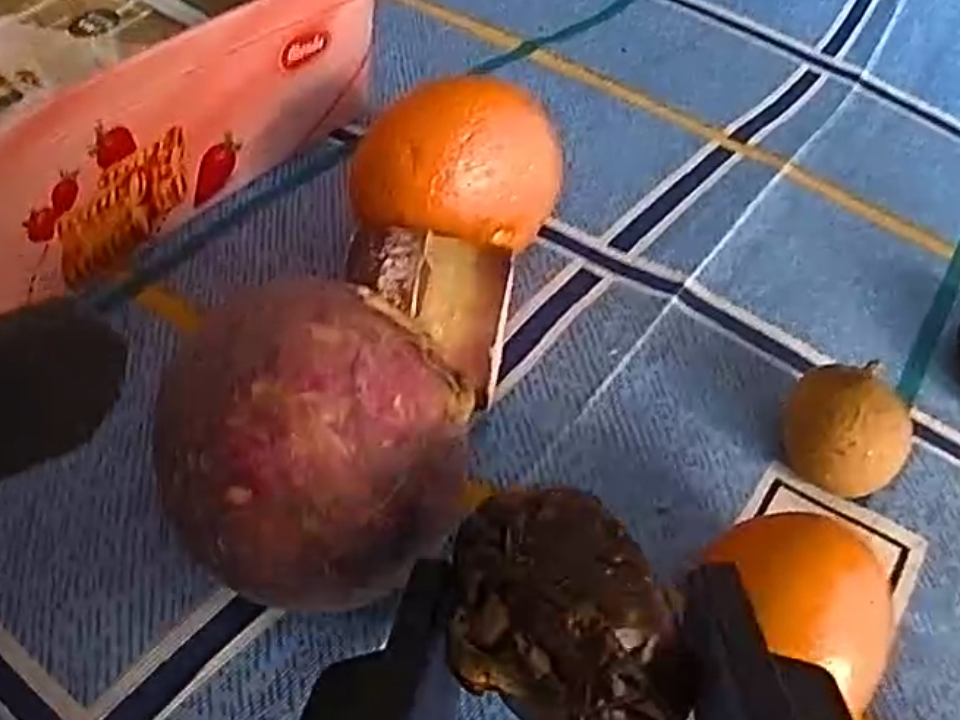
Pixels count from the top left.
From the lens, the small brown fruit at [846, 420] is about 7 in away.
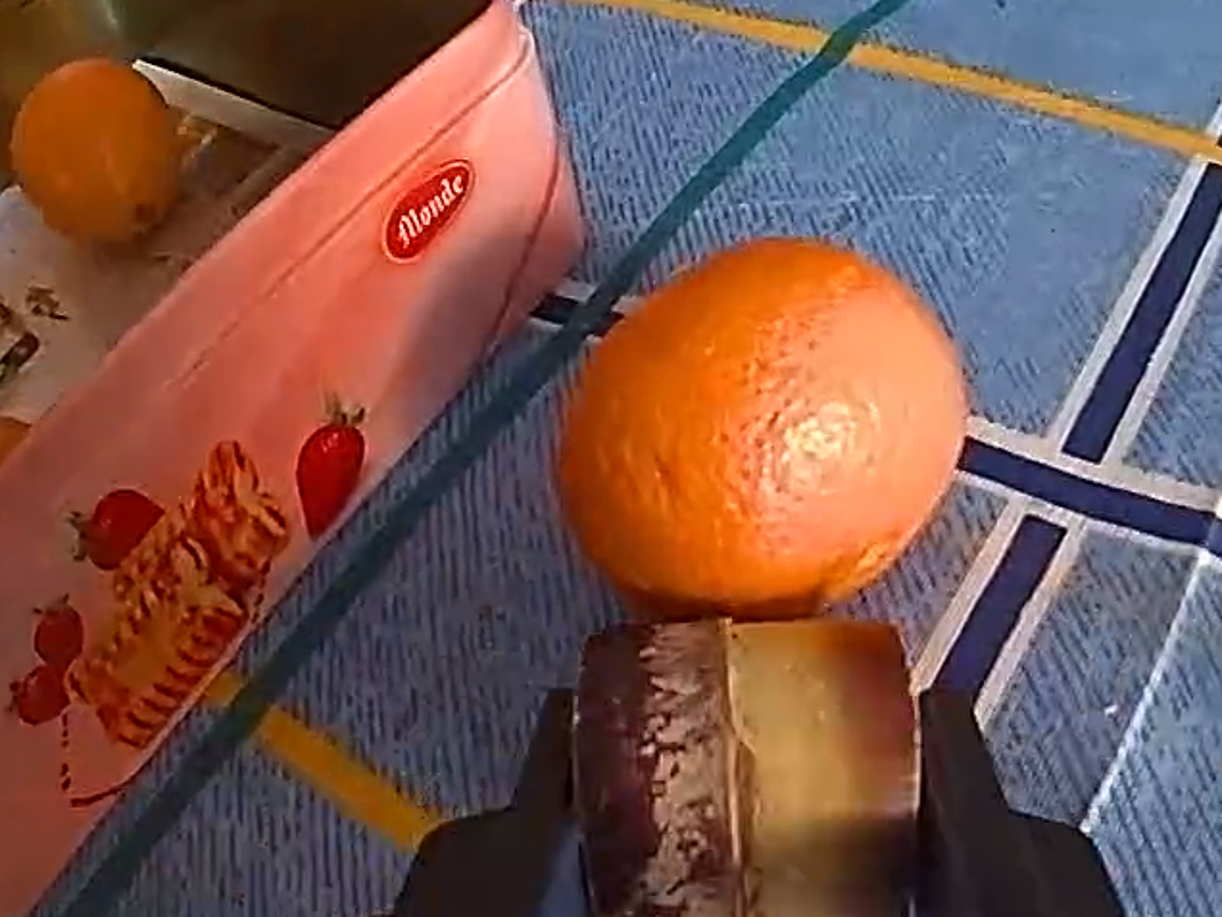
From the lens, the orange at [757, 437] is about 5 in away.
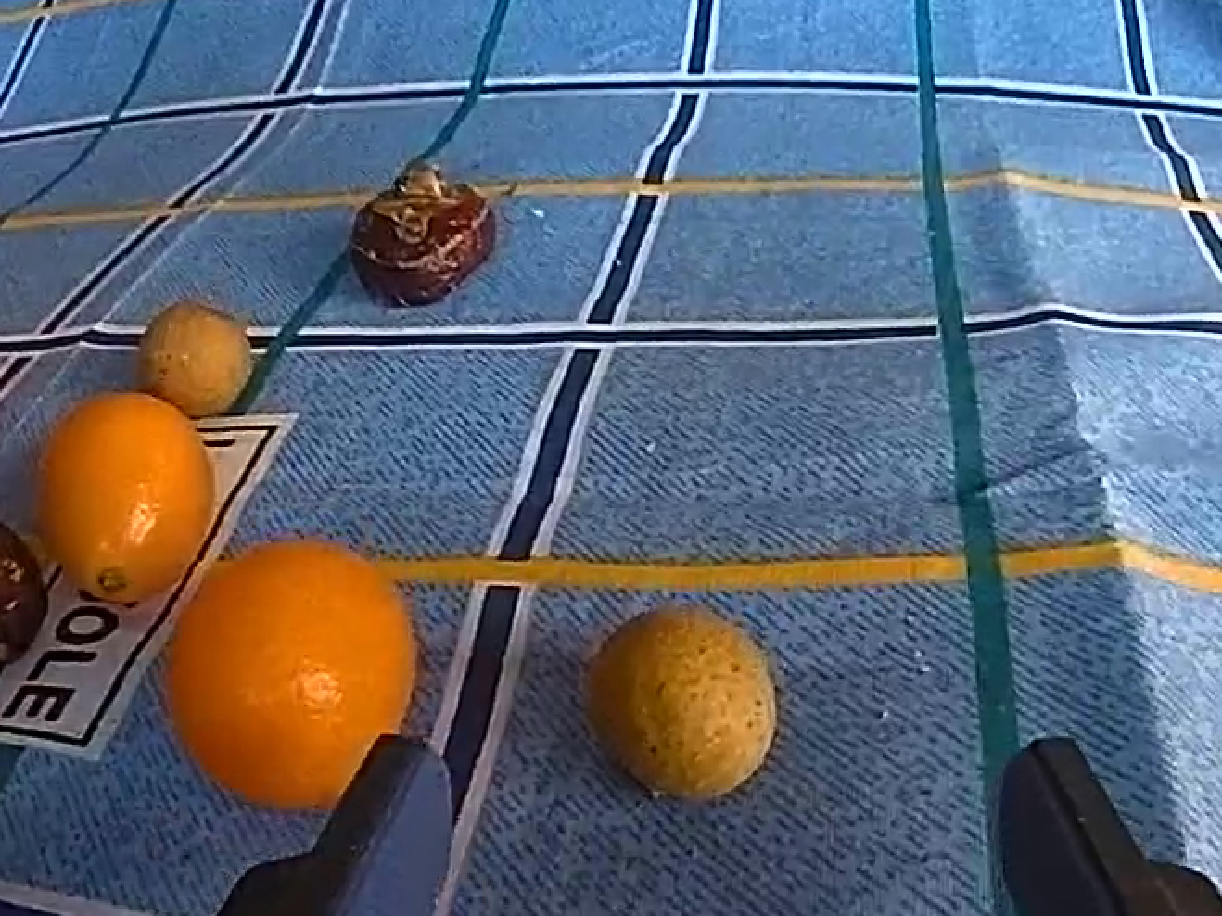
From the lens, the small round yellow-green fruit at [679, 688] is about 6 in away.
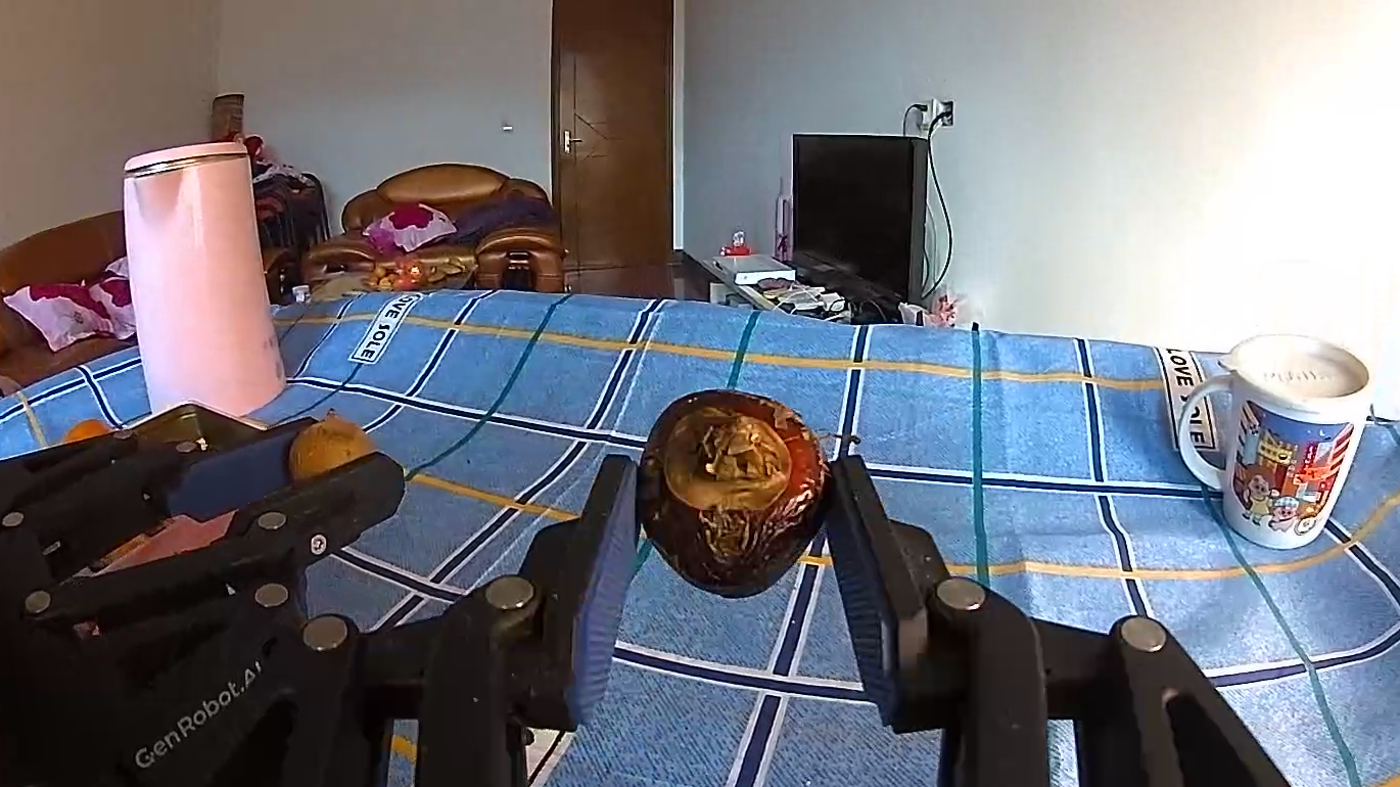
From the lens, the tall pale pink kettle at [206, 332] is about 14 in away.
